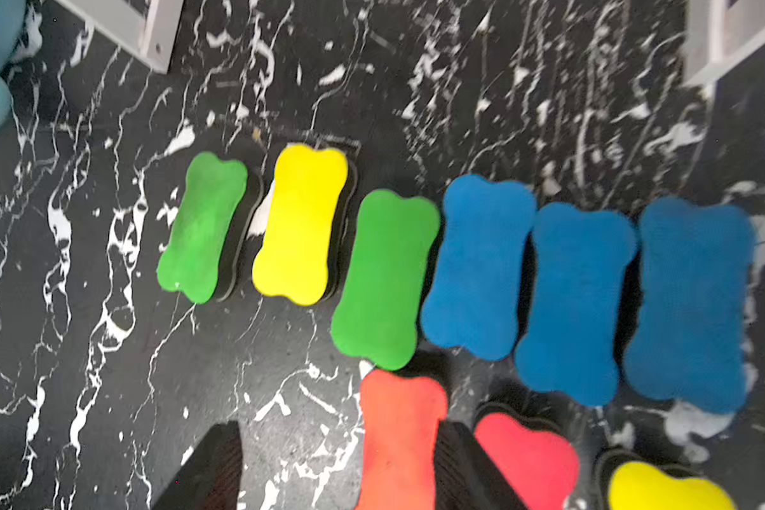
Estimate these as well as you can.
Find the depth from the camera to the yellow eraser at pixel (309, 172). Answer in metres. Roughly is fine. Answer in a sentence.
From the viewpoint of this photo, the yellow eraser at pixel (309, 172) is 0.21 m away.
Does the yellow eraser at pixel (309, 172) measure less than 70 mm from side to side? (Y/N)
Y
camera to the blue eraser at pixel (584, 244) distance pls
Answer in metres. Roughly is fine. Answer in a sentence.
The distance from the camera to the blue eraser at pixel (584, 244) is 0.17 m.
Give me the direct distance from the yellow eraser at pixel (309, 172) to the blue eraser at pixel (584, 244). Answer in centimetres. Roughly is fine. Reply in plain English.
Straight-line distance, the yellow eraser at pixel (309, 172) to the blue eraser at pixel (584, 244): 13 cm.
